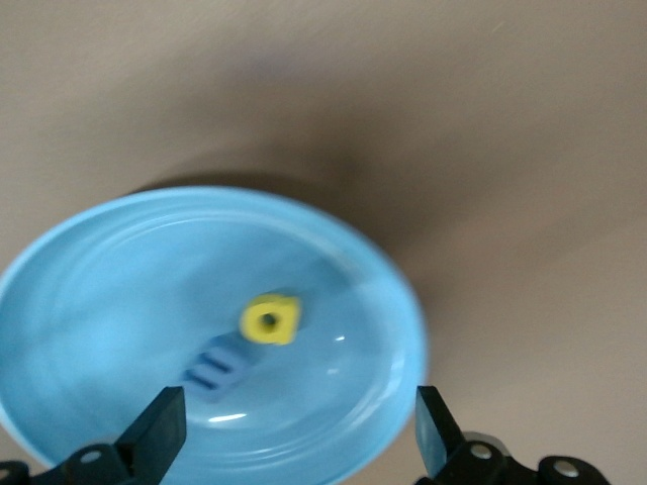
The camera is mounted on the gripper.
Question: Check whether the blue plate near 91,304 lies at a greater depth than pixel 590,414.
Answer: No.

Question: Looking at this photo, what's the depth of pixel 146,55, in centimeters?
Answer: ~14.6 cm.

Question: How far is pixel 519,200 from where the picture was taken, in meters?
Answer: ~0.190 m.

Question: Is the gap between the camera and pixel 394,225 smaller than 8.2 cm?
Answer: No.

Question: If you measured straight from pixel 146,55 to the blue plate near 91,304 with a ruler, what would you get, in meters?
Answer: ~0.112 m.

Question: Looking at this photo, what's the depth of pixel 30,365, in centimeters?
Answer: ~18.0 cm.

